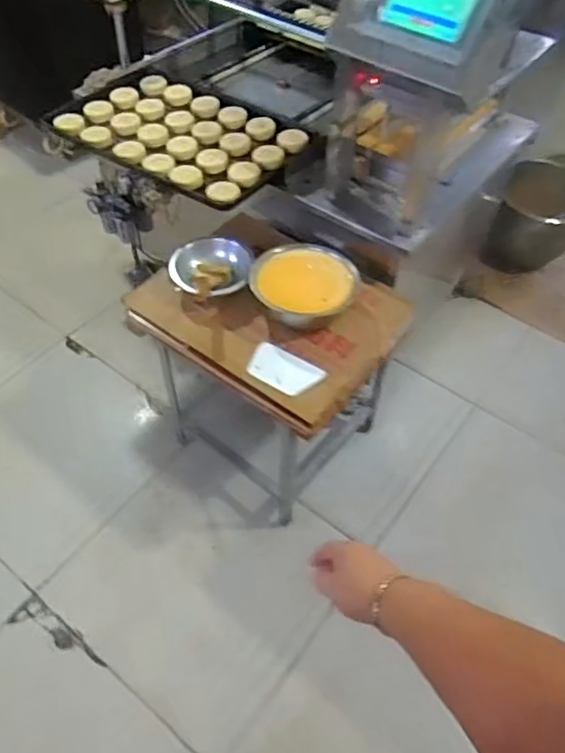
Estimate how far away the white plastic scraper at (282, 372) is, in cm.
117.5
